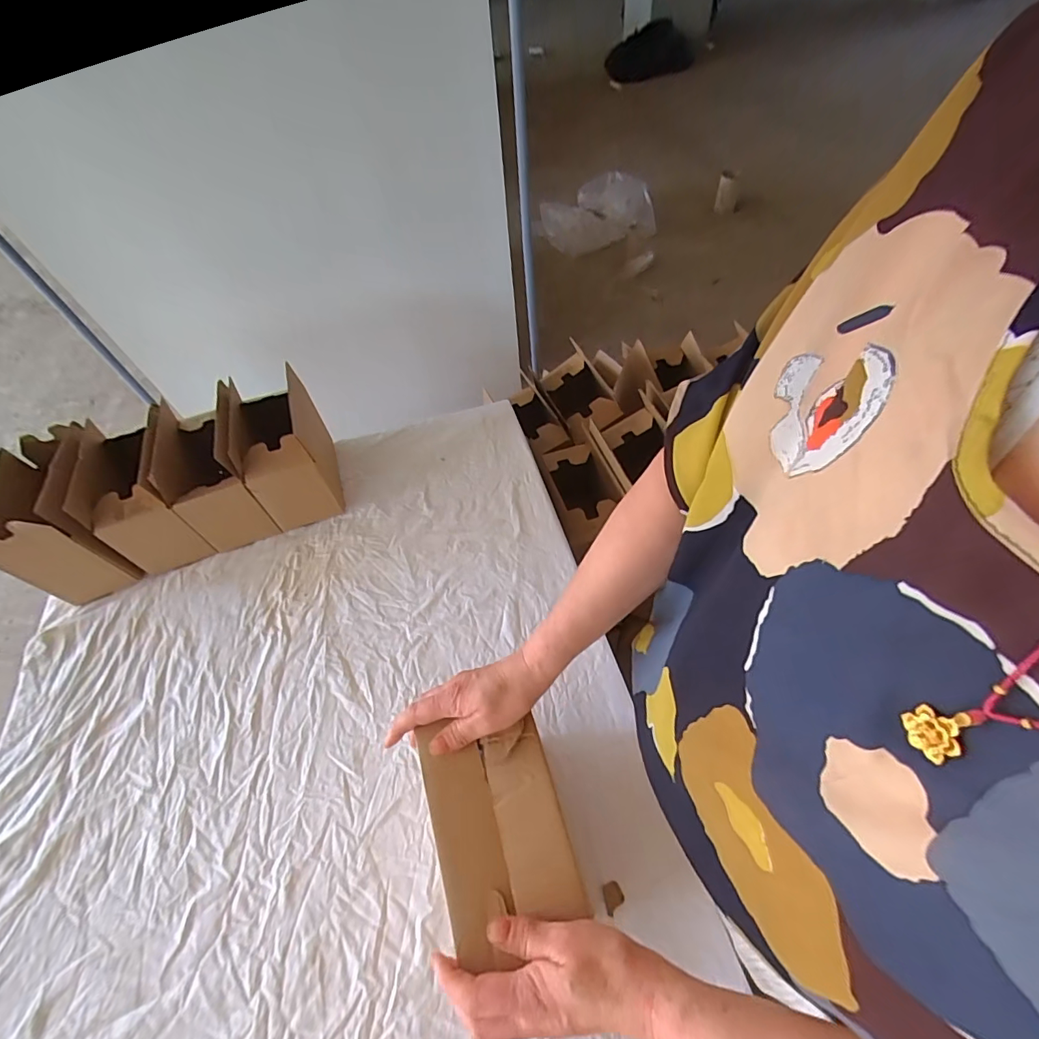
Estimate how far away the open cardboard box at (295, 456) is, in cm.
83.4
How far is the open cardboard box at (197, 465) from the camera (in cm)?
81.0
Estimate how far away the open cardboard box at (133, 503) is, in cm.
78.9
